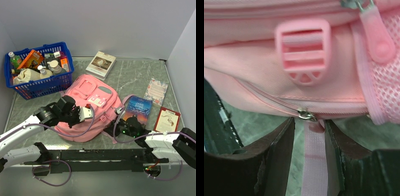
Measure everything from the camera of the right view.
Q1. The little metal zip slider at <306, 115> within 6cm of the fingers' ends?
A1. Yes

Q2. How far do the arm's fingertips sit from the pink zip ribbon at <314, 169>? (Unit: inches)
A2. 2.2in from the fingertips.

